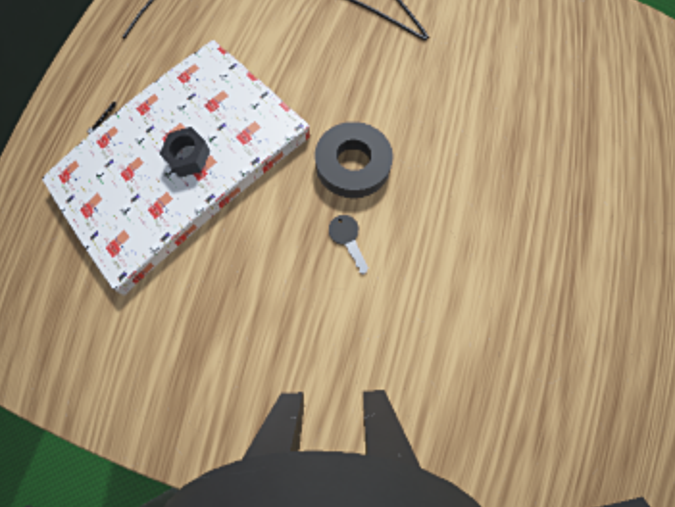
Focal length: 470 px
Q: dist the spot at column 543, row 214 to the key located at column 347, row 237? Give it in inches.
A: 7.6 inches
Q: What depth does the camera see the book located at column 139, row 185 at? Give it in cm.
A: 40.8 centimeters
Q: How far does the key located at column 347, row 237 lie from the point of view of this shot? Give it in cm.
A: 41.1 centimeters
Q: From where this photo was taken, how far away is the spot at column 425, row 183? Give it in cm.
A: 43.1 centimeters
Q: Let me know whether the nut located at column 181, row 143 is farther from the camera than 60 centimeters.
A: No
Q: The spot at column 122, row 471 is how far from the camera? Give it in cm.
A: 108.9 centimeters
